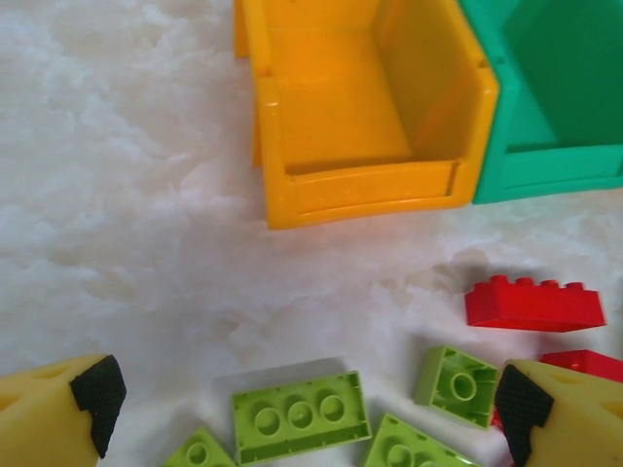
If someone crossed the small red lego near (527, 305) over to the gripper's opposite side, would it move left or right as seen by the camera?

Left

To approach the small red lego near (527, 305) from its side facing away from the gripper, should you come in from the left or right, in the camera's view?

Right

Trimming the image from the top edge downward, which of the small green brick near (458, 381) or the small red lego near (527, 305) stays visible longer?

The small green brick

